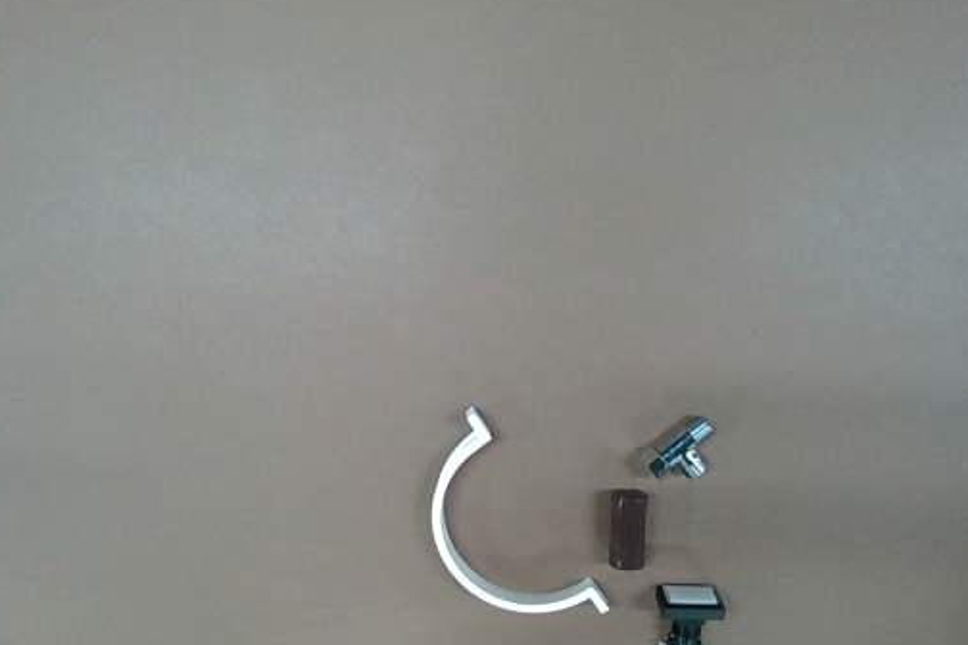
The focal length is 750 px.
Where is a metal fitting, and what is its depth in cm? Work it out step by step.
Pixel: (677, 453)
Opposite edges: (680, 470), (683, 418)
Apparent size = sqrt((683 - 680)**2 + (470 - 418)**2) = 52 px
Physical size ~ 4.3 cm
Depth = focal length * physical size / apparent size = 750 * 4.3 / 52 = 62.0 cm
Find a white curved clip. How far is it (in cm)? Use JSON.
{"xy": [532, 603], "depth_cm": 61.5}
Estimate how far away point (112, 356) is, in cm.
61.1
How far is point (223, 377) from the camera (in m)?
0.611
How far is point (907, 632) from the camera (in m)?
0.627
